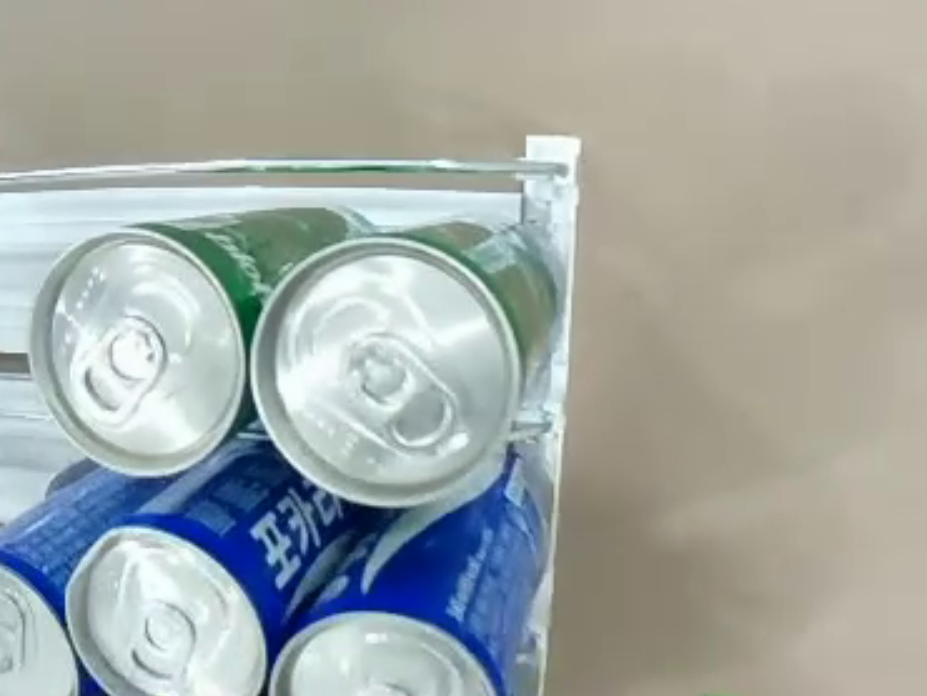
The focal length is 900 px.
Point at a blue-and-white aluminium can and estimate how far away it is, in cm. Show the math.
Position in the image: (186, 594)
Edge pixels: (120, 524), (285, 633)
Size in pixels = √((285 - 120)² + (633 - 524)²) = 198 px
True size ≈ 4.5 cm
Depth = focal length × true size / size in pixels = 900 × 4.5 / 198 = 20.5 cm
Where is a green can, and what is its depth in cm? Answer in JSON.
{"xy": [149, 309], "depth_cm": 17.5}
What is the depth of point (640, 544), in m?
0.321
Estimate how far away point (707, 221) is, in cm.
28.4
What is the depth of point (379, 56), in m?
0.285
